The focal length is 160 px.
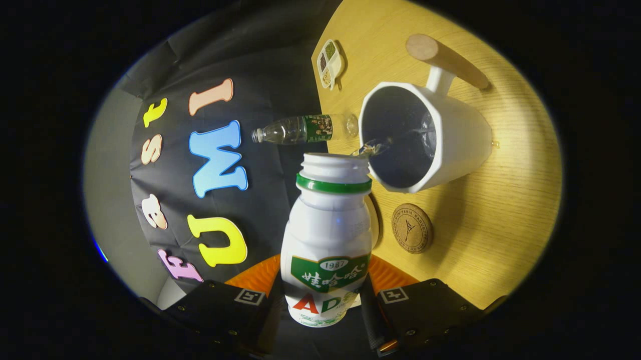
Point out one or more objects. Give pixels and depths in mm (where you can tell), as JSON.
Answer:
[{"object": "table", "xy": [501, 200]}, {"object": "round cork coaster", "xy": [412, 227], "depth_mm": 215}, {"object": "clear water bottle", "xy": [300, 129]}, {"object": "white bottle", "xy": [326, 240], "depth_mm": 75}, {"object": "white cup", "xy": [425, 137]}, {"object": "small divided dish", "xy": [329, 62], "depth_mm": 365}]

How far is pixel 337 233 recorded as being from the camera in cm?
7.6

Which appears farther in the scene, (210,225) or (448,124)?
(210,225)

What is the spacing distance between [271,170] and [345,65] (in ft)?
1.745

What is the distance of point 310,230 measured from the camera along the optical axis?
77 millimetres

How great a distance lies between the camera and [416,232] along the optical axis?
20.6 centimetres

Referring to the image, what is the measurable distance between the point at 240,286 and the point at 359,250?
0.256 feet

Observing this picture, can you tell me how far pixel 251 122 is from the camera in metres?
0.623

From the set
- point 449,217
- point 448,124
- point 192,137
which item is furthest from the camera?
point 192,137

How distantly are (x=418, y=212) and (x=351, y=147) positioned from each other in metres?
0.290

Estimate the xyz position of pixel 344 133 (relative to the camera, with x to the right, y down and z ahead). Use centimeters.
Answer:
(4.5, -13.3, 36.3)

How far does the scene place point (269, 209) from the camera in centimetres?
65.6

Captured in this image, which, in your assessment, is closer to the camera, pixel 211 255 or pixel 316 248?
pixel 316 248

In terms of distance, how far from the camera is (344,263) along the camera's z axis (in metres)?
0.076

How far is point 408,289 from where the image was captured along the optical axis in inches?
2.30

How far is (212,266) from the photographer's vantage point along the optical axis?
576mm

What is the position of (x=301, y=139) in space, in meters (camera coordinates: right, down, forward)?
(-0.051, -0.107, 0.340)

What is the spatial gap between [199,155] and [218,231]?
41.7cm
